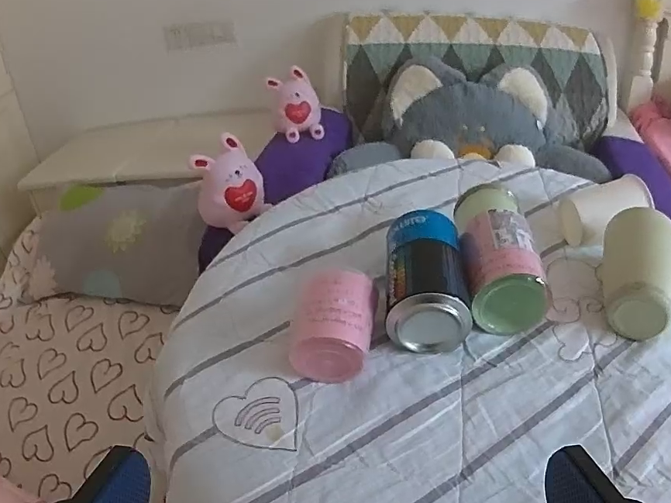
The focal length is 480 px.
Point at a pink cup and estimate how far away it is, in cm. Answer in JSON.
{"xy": [331, 329], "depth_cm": 32.6}
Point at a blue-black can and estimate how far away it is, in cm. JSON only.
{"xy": [425, 283], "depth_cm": 33.9}
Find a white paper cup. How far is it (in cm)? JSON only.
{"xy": [585, 213], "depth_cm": 41.3}
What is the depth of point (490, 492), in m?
0.28
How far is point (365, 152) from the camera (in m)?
1.01
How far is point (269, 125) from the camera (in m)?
1.33
